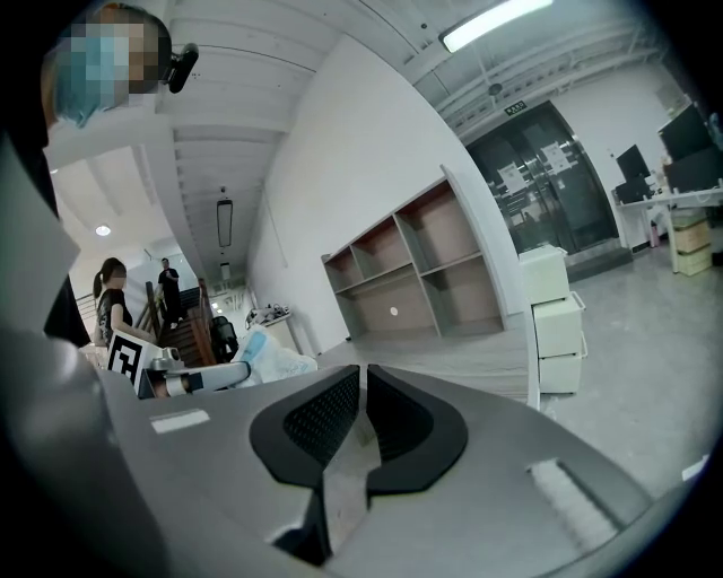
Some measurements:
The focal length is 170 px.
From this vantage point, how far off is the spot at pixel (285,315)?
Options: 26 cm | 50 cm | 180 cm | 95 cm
180 cm

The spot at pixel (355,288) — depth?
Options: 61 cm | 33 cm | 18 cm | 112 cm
112 cm

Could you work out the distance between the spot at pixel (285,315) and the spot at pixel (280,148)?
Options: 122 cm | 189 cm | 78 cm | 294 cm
189 cm

